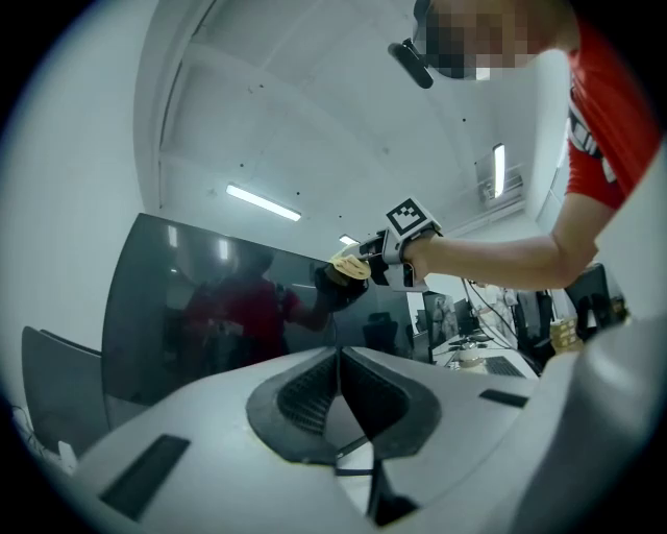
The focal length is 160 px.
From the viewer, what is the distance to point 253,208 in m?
2.829

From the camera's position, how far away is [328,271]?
300mm

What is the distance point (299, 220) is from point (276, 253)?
3.343 m

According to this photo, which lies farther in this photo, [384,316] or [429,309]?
[429,309]

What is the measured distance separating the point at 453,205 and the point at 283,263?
4.395m

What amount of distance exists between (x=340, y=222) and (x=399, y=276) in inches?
137.40

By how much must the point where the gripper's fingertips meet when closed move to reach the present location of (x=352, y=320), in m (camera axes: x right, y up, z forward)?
(0.027, -0.056, 0.195)

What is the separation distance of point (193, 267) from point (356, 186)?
3.040 m

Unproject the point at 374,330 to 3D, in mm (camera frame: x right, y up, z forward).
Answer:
(90, -146, 339)

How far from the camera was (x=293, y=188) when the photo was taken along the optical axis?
264.6cm

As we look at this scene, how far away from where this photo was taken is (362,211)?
332.3 centimetres

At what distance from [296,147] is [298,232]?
1.916 m

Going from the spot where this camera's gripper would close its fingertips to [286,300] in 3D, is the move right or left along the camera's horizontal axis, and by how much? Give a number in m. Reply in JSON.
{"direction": "left", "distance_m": 0.083}

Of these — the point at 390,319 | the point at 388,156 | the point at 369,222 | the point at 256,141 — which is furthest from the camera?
the point at 369,222

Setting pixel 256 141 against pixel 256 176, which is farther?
pixel 256 176

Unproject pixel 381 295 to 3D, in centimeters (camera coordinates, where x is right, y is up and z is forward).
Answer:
(11.8, -7.4, 38.7)

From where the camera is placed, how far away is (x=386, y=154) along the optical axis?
7.133ft

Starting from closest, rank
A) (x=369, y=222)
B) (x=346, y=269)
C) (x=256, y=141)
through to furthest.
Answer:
(x=346, y=269) < (x=256, y=141) < (x=369, y=222)

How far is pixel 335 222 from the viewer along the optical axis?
356.7 cm

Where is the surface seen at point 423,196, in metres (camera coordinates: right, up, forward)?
(1.892, 1.503, 2.954)

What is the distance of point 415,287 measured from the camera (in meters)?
0.247

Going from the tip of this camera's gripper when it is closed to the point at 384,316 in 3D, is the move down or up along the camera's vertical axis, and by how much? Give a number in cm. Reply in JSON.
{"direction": "down", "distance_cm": 7.2}

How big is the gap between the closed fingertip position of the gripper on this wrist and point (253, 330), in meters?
0.145

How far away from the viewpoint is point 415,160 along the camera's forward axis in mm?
2241

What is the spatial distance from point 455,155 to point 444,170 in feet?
1.166

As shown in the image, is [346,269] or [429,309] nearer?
[346,269]

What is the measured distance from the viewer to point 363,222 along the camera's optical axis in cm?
365.8
